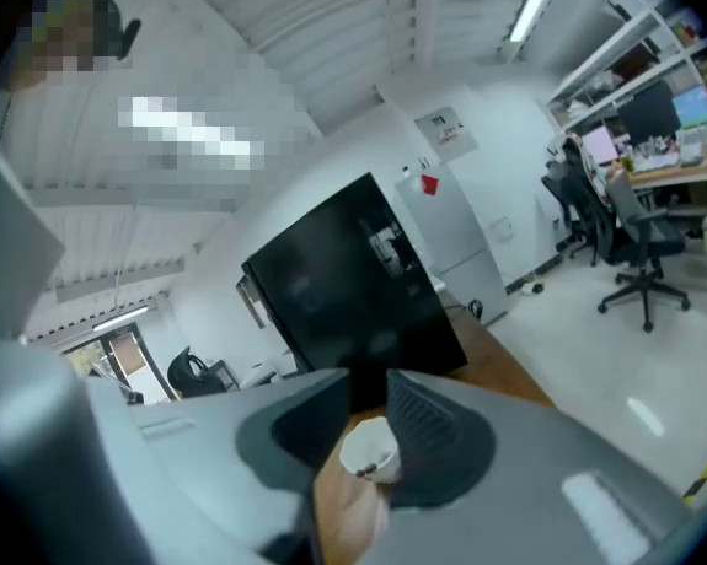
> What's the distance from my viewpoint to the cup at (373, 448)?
~243 millimeters.
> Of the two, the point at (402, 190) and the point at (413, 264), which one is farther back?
The point at (402, 190).
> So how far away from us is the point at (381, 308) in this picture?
~371 millimeters.
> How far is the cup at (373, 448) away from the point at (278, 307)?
~347 millimeters.
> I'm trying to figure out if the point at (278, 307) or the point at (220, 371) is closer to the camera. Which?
The point at (278, 307).
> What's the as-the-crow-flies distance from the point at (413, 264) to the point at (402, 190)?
~1319 millimeters.
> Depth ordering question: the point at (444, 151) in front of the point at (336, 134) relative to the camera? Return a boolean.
True
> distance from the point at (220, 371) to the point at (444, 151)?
~5132 millimeters.
